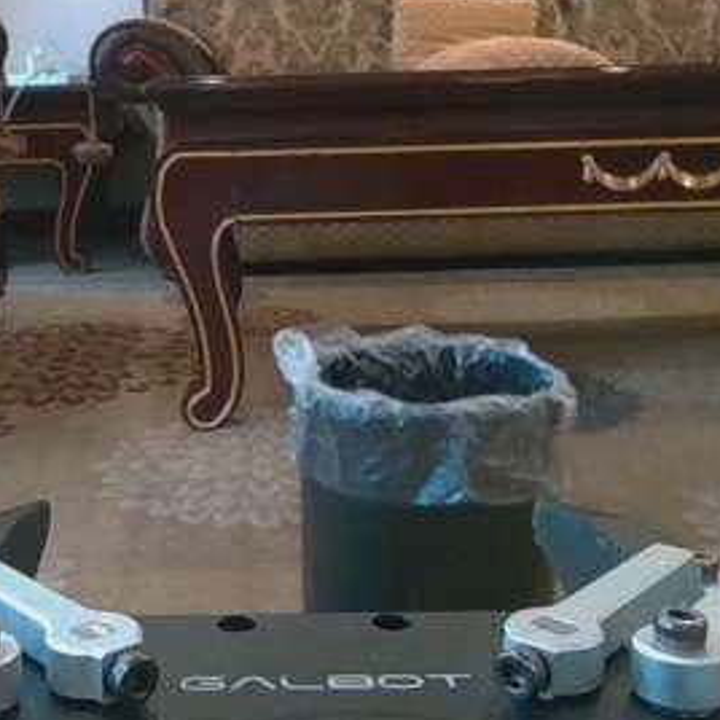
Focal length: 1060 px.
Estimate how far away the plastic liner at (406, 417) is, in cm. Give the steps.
Real size ≈ 21.7 cm
Endpoints: (292, 420), (572, 414)
Size in pixels = √((572 - 292)² + (420 - 414)²) = 280 px
Depth = focal length · real size / size in pixels = 1060 · 21.7 / 280 = 82.2 cm
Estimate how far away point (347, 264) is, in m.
2.80
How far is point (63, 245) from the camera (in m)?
2.91
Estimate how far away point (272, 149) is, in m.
1.51
